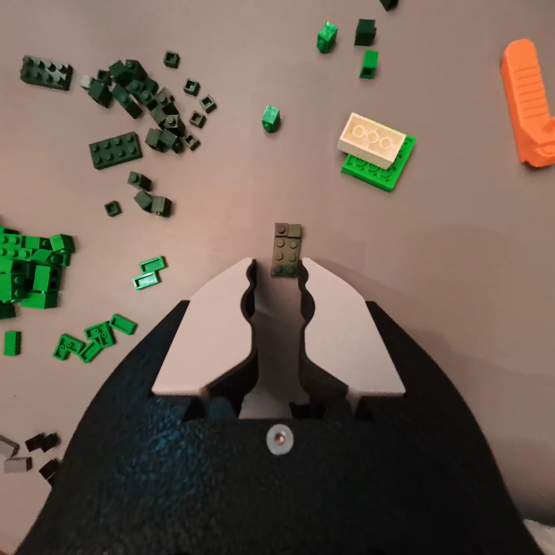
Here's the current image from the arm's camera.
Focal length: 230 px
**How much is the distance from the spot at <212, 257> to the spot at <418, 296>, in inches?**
5.1 in

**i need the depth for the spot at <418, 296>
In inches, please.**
5.6 in

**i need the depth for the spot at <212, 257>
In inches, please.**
5.9 in

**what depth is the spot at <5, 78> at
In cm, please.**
16.0 cm

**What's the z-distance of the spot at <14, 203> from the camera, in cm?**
15.9 cm

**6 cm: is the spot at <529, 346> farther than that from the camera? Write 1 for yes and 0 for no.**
1

